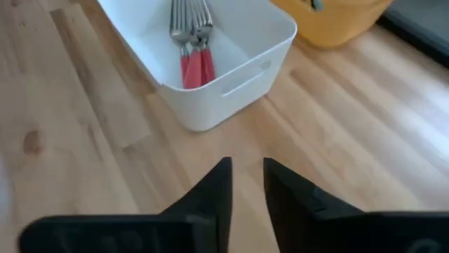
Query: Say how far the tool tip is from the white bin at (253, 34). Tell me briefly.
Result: Looks like 20.9 cm.
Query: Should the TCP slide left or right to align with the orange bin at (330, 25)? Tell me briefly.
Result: Right, that's it.
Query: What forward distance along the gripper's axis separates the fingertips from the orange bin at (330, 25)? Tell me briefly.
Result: 20.5 cm ahead.
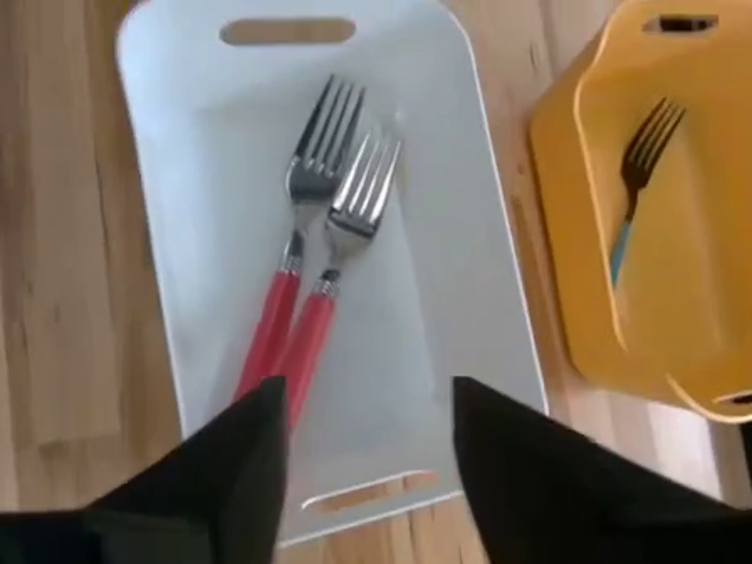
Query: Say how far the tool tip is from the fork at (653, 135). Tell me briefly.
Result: Looks like 32.4 cm.
